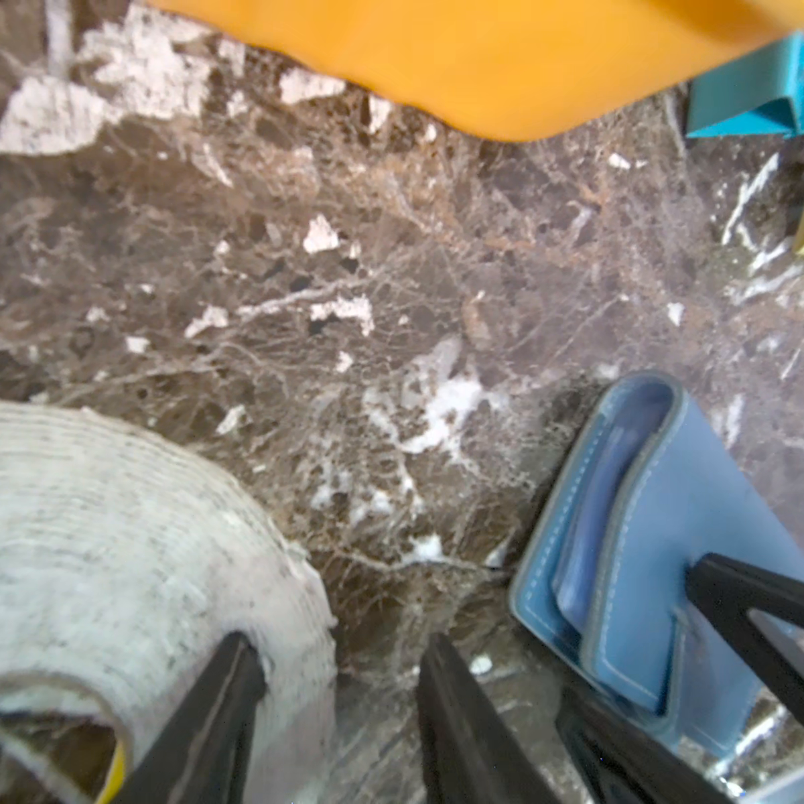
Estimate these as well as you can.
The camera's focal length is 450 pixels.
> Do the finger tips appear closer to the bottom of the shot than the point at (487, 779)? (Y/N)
N.
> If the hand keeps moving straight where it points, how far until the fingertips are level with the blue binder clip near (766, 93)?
The forward distance from the fingertips along the gripper's pointing direction to the blue binder clip near (766, 93) is 89mm.
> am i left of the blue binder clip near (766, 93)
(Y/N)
Y.
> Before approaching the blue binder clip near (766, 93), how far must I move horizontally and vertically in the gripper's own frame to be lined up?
The in-plane displacement from the gripper axis to the blue binder clip near (766, 93) amounts to 122mm right and 103mm up.
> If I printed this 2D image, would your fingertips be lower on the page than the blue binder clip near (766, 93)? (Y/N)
Y.
